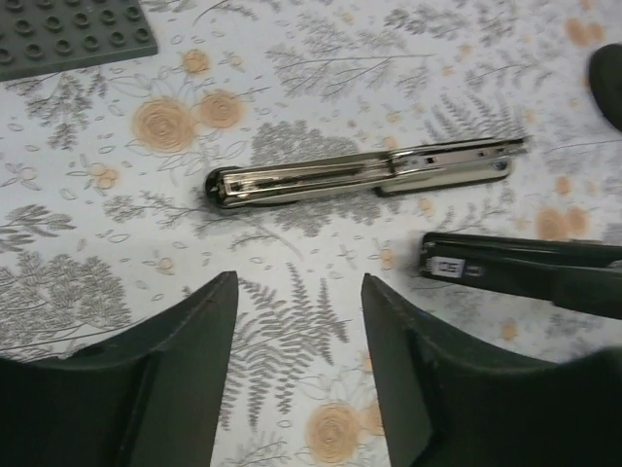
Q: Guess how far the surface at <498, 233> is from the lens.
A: Roughly 347mm
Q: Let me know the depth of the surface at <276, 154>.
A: Roughly 281mm
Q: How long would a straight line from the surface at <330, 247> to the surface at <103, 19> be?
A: Roughly 213mm
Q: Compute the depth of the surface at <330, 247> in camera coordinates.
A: Roughly 283mm
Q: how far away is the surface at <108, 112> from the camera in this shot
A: Roughly 244mm
